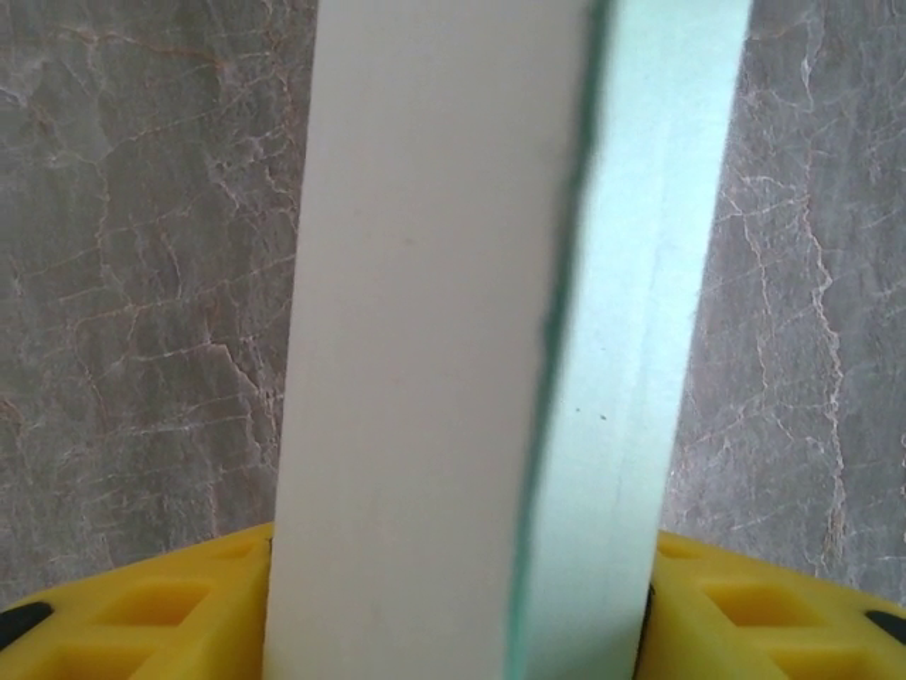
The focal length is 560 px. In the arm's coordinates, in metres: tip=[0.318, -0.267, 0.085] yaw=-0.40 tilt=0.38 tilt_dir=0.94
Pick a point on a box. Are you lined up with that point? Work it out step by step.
Box: pixel (467, 312)
Where the gripper would land: (453, 547)
Error right in the image ≈ 0.000 m
Error up in the image ≈ 0.040 m
Image right, in the arm's axes = (cos(yaw), sin(yaw)) = (cos(-0.40), sin(-0.40)) = (0.921, -0.389)
Image up, in the arm's axes = (-sin(yaw), cos(yaw)) = (0.389, 0.921)
Move = error right * image right + error up * image up = 0.000 * (0.921, -0.389) + 0.040 * (0.389, 0.921) = (0.016, 0.037) m
Goal = tip + move = (0.318, -0.267) + (0.016, 0.037) = (0.334, -0.230) m
Length of the move = sqrt(0.016^2 + 0.037^2) = 0.040 m
Lined up (within 0.02 m)? 0.040 >= 0.02, so no
